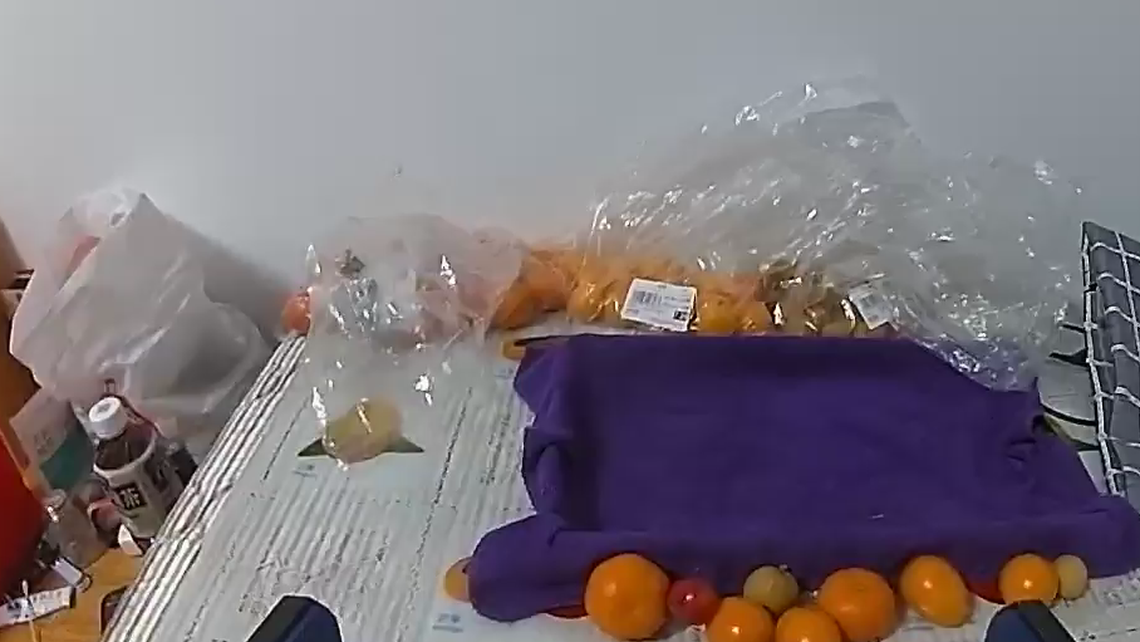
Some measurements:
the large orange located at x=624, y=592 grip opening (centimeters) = 4
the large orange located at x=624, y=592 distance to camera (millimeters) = 359
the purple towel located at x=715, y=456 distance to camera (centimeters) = 49
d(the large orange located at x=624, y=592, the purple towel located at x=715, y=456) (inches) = 6
